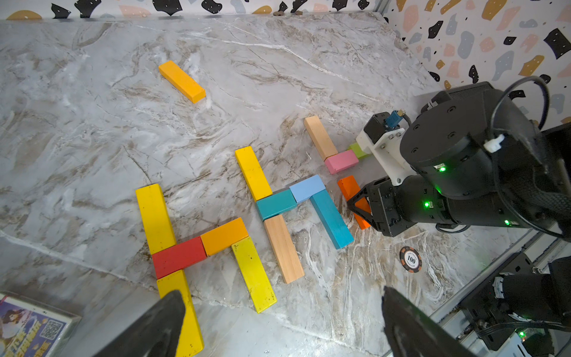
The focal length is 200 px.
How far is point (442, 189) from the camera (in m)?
0.175
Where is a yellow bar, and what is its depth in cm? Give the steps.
Position in the image: (250, 265)
Edges: (244, 278), (264, 270)
Apparent size = √((264 − 244)² + (278 − 270)²) = 22 px
Real size ≈ 2.8 cm
Depth = focal length × real size ÷ apparent size = 200 × 2.8 ÷ 22 = 25.5 cm
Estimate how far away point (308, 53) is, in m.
0.504
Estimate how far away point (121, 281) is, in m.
0.249
